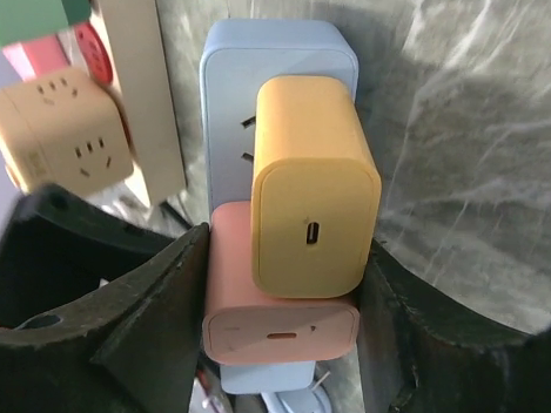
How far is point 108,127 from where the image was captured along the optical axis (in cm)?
24.6

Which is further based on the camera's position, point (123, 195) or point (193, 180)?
point (123, 195)

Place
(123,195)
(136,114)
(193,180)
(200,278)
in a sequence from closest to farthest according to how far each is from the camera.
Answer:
(200,278), (136,114), (193,180), (123,195)

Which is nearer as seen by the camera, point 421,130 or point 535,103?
point 535,103

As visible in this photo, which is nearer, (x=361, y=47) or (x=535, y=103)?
(x=535, y=103)

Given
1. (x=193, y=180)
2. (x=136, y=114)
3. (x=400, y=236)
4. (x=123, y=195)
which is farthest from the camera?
(x=123, y=195)

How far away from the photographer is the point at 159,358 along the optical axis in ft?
0.30

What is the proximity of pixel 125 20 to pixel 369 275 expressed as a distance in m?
0.18

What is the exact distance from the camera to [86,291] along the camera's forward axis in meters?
0.21

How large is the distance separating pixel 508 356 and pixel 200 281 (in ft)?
0.31

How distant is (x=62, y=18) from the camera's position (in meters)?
0.20

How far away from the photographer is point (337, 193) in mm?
99

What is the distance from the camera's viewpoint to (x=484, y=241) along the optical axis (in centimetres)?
13.8

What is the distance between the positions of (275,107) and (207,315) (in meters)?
0.06

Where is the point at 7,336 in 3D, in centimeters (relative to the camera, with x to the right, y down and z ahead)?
(-3.9, 1.9, 6.9)

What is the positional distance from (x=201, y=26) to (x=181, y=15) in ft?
0.06

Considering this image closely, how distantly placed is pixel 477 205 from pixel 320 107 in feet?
0.19

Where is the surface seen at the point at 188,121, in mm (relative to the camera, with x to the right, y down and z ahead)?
(-50, -50, 268)

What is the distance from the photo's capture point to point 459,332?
6.9 centimetres

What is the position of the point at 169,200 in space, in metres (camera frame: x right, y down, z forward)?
(-0.082, -0.005, 0.365)

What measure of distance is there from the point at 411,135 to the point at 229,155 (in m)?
0.06

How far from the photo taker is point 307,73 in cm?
12.5

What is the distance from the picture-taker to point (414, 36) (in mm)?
121
